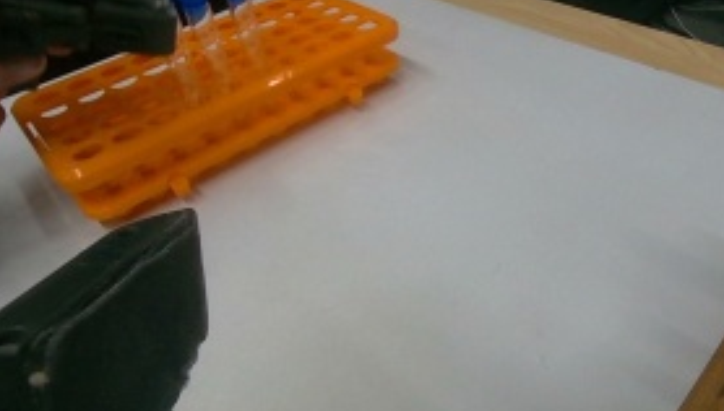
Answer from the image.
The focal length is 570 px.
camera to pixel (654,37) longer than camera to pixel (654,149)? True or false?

true

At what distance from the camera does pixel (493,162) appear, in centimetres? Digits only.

34.7

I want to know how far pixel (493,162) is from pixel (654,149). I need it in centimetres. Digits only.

10.0

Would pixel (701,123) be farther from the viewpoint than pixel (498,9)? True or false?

false

